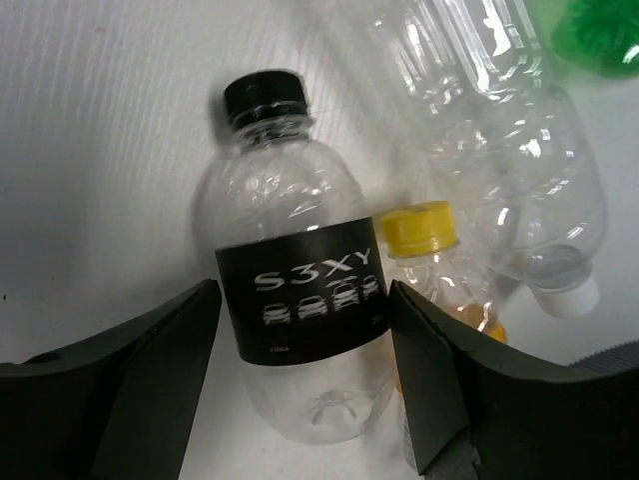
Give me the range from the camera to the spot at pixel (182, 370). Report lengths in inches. 4.5 inches
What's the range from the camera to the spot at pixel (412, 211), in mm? 173 millimetres
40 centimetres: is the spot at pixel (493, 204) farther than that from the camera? no
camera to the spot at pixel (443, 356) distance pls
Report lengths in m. 0.086 metres
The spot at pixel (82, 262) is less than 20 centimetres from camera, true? yes
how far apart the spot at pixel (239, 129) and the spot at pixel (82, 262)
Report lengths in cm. 8.1 centimetres
